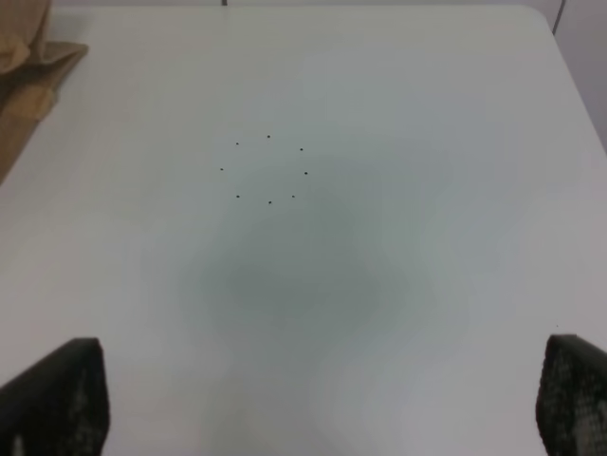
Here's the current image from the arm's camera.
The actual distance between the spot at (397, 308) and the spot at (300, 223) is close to 11.0 cm.
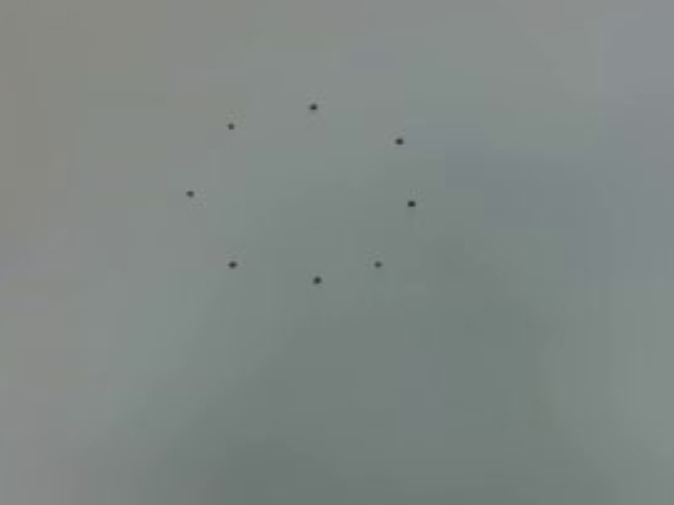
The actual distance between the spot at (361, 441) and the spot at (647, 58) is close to 20.9 cm.
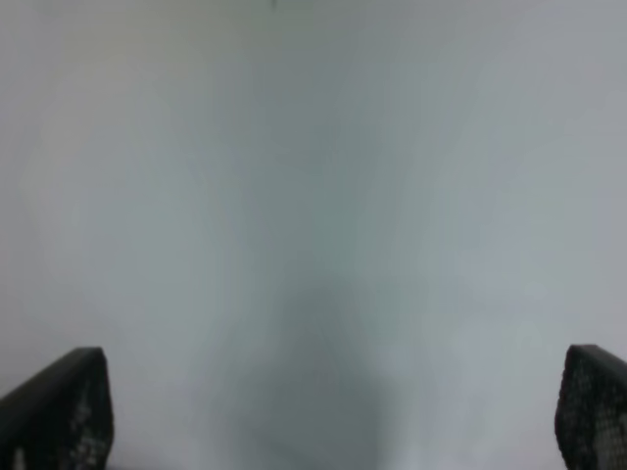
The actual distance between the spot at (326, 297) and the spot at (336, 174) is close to 6.8 cm.
